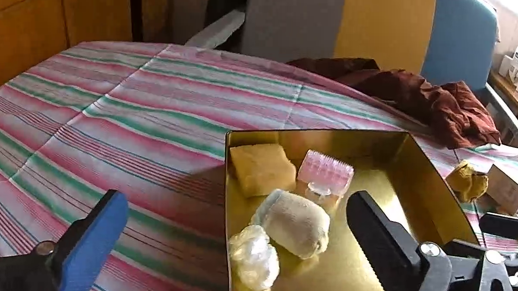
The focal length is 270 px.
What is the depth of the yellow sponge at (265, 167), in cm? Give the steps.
Real span ≈ 6.6 cm
Edges: (236, 172), (293, 164)
Span in pixels = √((293 - 236)² + (172 - 164)²) = 58 px
Depth = focal length × real span / span in pixels = 270 × 6.6 / 58 = 30.7 cm
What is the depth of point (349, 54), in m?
0.91
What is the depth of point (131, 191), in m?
0.28
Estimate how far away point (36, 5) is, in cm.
56.2
